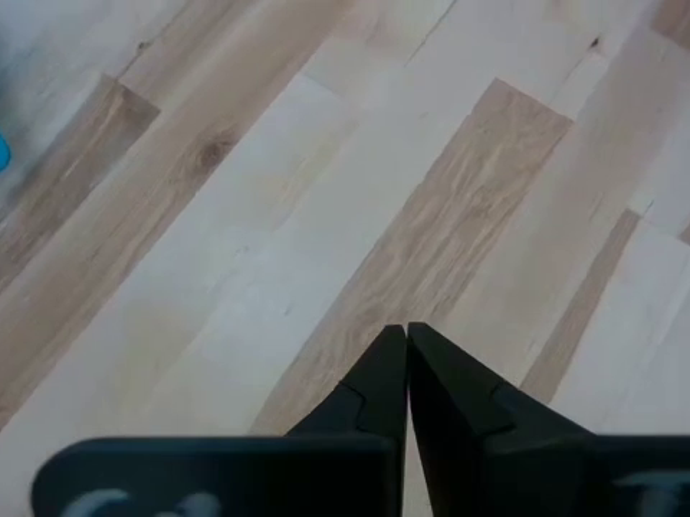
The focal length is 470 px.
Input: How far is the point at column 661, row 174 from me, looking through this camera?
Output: 226 millimeters
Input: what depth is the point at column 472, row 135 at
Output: 235 millimeters
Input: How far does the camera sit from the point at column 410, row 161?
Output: 233 millimeters
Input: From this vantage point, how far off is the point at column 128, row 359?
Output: 214 millimeters
